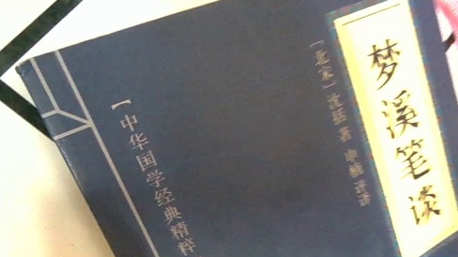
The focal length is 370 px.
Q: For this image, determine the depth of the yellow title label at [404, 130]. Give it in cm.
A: 13.2 cm
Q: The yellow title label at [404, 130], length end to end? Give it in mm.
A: 92 mm
